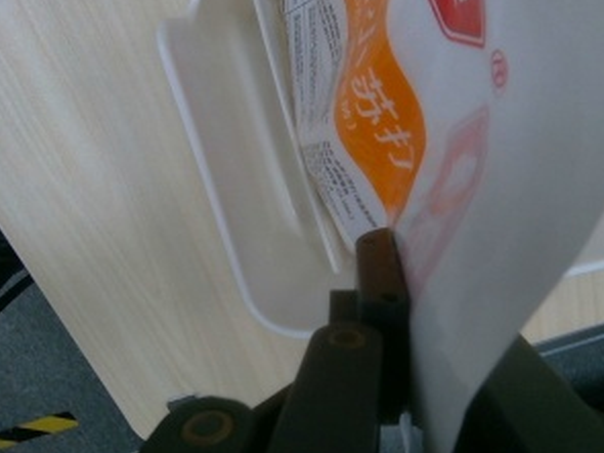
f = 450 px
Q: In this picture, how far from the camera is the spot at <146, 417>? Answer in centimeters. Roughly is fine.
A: Looks like 32cm.
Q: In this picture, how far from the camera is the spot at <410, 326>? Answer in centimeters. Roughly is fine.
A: Looks like 8cm.
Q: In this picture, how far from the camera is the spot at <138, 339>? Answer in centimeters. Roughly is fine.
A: Looks like 30cm.
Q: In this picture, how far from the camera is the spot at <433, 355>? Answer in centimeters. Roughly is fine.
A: Looks like 7cm.
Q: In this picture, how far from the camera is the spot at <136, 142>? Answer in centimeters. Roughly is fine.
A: Looks like 25cm.
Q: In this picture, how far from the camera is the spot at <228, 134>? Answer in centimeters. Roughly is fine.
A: Looks like 25cm.
